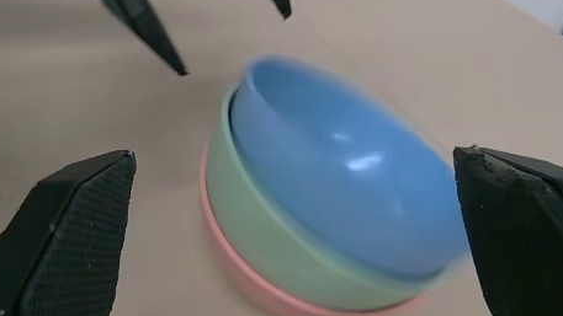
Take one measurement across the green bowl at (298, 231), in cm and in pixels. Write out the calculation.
True size ≈ 10.3 cm
Endpoints: (209, 149), (381, 308)
Apparent size = sqrt((381 - 209)^2 + (308 - 149)^2) = 234 px
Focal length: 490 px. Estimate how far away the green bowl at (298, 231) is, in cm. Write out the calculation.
Depth = focal length * true size / apparent size = 490 * 10.3 / 234 = 21.6 cm
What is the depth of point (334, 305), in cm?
20.5
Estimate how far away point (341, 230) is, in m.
0.198
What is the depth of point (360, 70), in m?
0.436
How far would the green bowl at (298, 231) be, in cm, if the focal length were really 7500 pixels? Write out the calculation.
Depth = focal length * true size / apparent size = 7500 * 10.3 / 234 = 330.1 cm
